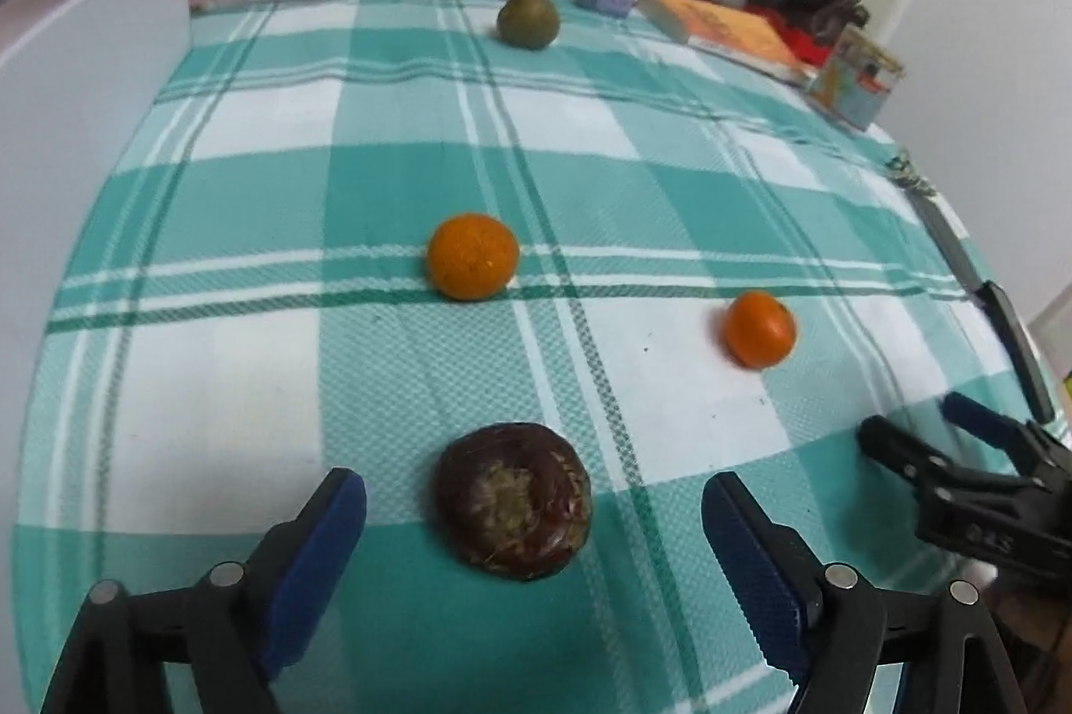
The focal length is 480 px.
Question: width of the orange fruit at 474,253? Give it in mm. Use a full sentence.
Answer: The real width of the orange fruit at 474,253 is roughly 31 millimetres.

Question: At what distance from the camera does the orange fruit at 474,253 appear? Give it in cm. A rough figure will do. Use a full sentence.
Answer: In this image, the depth of the orange fruit at 474,253 is roughly 16 centimetres.

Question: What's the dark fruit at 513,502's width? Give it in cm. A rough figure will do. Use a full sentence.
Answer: To fit around the dark fruit at 513,502, the fingers should spread 4 centimetres.

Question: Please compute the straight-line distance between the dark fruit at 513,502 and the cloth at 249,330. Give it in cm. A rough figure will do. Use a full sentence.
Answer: Going straight from the dark fruit at 513,502 to the cloth at 249,330 covers 11 centimetres.

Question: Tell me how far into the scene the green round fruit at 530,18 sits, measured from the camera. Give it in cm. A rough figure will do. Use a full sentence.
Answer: From the viewpoint of this photo, the green round fruit at 530,18 is 30 centimetres away.

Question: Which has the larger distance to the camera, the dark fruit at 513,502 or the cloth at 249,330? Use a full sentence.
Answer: Comparing the dark fruit at 513,502 with the cloth at 249,330, the object at greater depth is the cloth.

